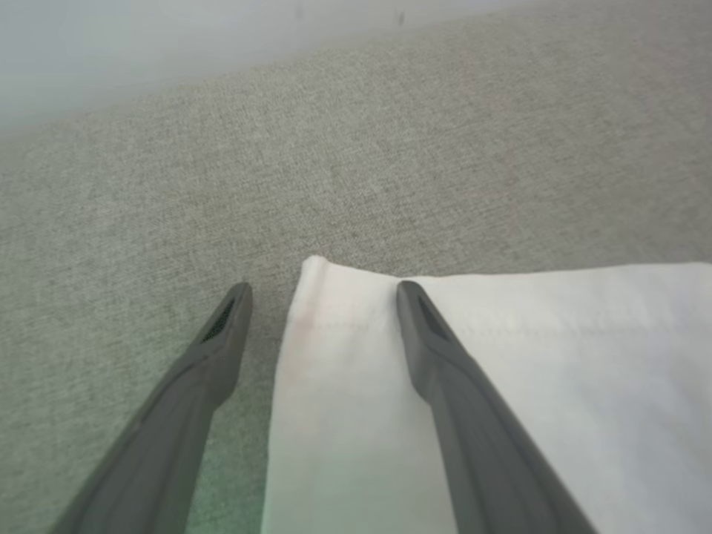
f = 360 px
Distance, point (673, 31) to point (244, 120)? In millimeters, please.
214mm.

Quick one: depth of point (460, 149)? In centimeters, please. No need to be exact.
14cm.

